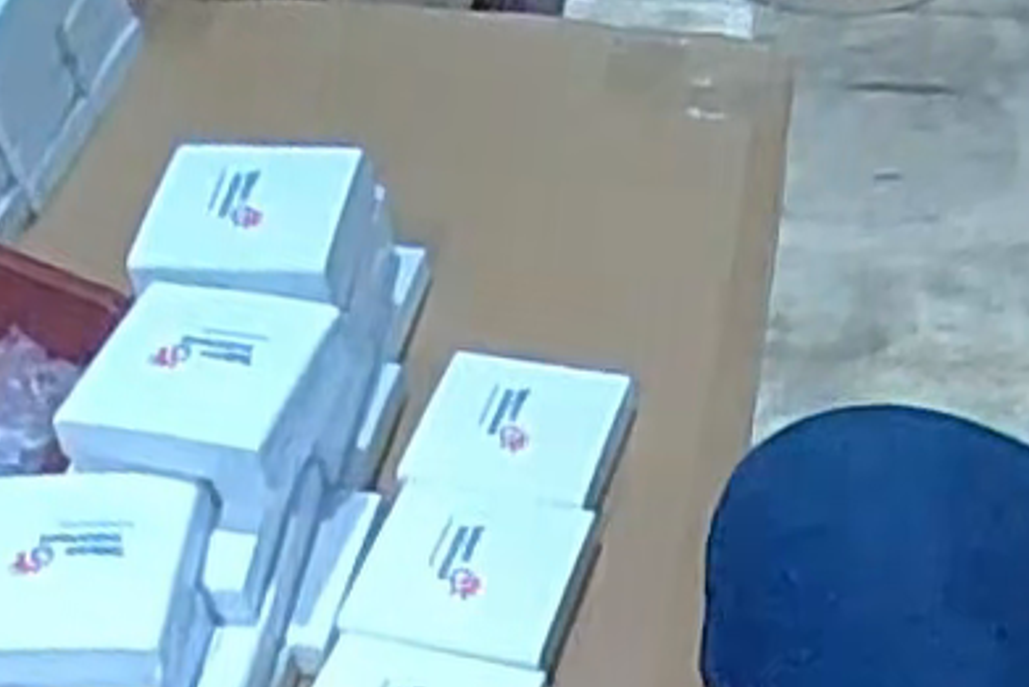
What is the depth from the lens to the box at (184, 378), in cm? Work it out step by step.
Edge pixels: (76, 385), (352, 385)
Actual size parallel to the image plane ≈ 10.8 cm
Apparent size = 352 − 76 = 276 px
Focal length ≈ 1610 px
Distance = focal length × actual size / apparent size = 1610 × 10.8 / 276 = 63.0 cm
